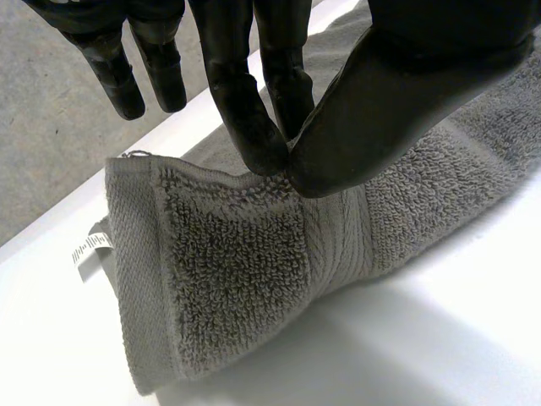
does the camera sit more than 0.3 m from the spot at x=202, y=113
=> Yes.
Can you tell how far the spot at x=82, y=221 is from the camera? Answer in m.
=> It's roughly 0.470 m from the lens.
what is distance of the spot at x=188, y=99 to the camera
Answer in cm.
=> 73.3 cm from the camera.
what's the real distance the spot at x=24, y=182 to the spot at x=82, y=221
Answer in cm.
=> About 23.3 cm.
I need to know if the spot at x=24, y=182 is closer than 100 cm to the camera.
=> Yes.
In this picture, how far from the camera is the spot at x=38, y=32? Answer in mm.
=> 563 mm.
